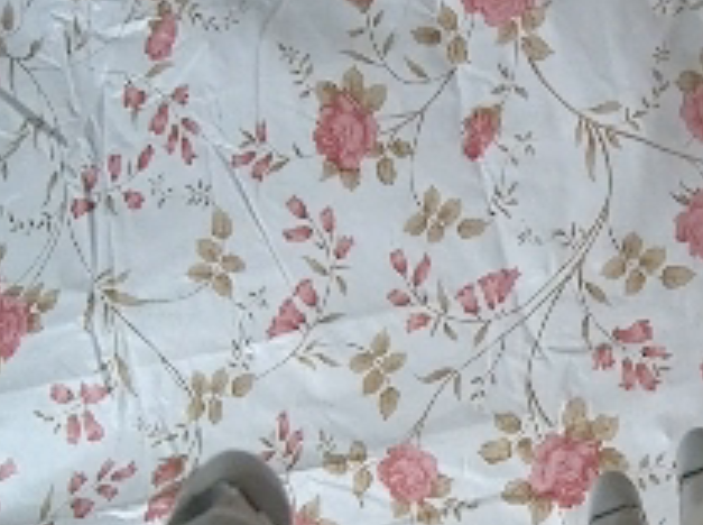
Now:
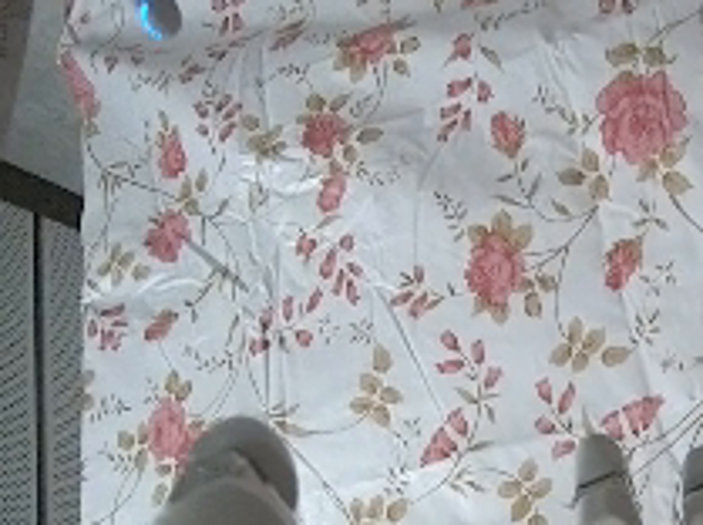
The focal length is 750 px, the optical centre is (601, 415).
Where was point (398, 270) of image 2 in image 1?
[239, 128]
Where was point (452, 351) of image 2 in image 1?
[299, 218]
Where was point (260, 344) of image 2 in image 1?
[83, 205]
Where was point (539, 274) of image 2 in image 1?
[393, 139]
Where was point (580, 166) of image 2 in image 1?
[437, 24]
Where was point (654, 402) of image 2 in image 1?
[510, 275]
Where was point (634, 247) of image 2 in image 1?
[492, 115]
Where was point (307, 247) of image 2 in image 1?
[136, 98]
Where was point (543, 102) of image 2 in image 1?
out of view
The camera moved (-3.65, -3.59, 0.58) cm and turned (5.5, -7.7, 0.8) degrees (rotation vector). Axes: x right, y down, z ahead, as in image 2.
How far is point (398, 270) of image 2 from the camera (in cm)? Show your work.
Same point in image 1: (239, 128)
Lens distortion: small, but non-square pixels can throw off triangulation
Depth ≈ 72.0 cm
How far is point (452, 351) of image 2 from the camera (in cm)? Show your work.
Same point in image 1: (299, 218)
Lens distortion: small, but non-square pixels can throw off triangulation
Depth ≈ 69.6 cm
